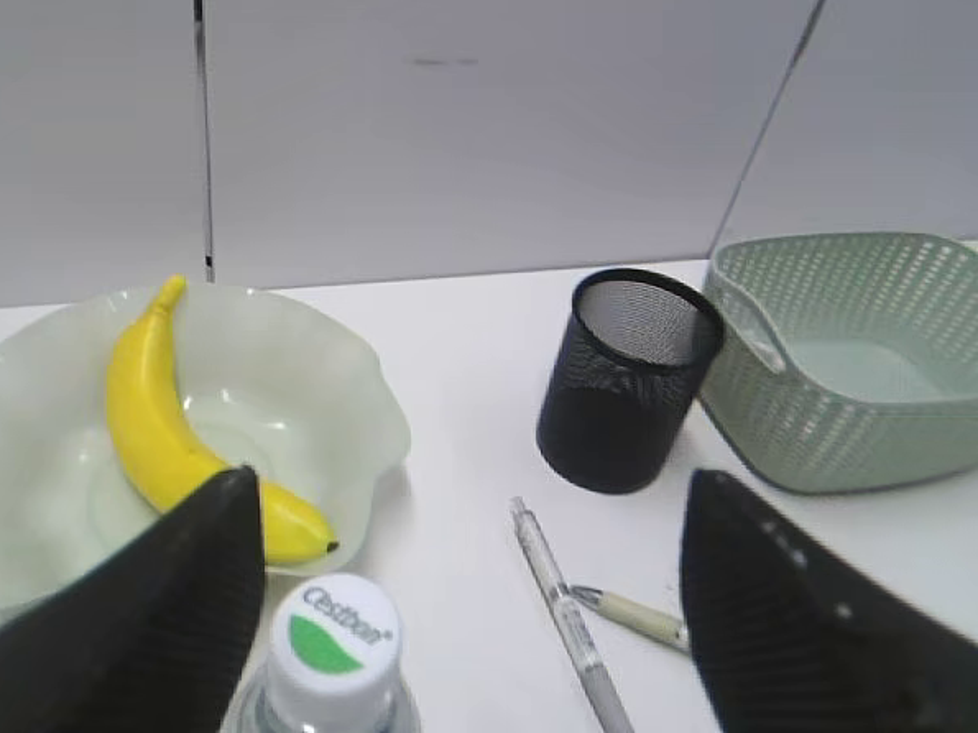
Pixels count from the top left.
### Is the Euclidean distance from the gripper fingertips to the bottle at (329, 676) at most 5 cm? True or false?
False

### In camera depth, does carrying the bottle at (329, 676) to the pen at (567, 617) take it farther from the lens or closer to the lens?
farther

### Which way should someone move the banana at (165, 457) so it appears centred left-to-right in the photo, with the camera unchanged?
right

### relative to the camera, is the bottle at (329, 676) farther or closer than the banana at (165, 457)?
closer

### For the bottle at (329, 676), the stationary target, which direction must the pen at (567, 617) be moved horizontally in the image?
left

